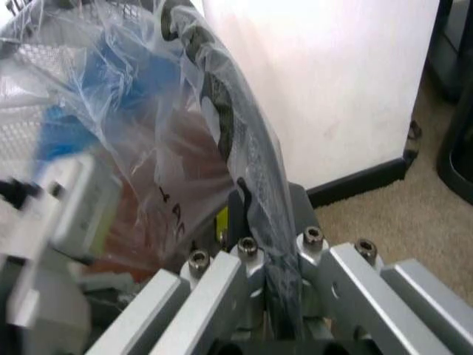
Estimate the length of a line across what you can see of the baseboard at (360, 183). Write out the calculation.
Actual span: about 4.4 cm
Opposite edges: (357, 173), (363, 192)
Span in the image = sqrt((363 - 357)^2 + (192 - 173)^2) = 20 px
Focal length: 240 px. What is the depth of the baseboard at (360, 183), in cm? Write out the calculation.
Distance = focal length * actual span / span in the image = 240 * 4.4 / 20 = 52.8 cm
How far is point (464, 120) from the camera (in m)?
0.459
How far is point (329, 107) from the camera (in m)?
0.436
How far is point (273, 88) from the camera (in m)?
0.405
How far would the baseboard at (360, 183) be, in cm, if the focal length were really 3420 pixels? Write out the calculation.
Distance = focal length * actual span / span in the image = 3420 * 4.4 / 20 = 752.4 cm
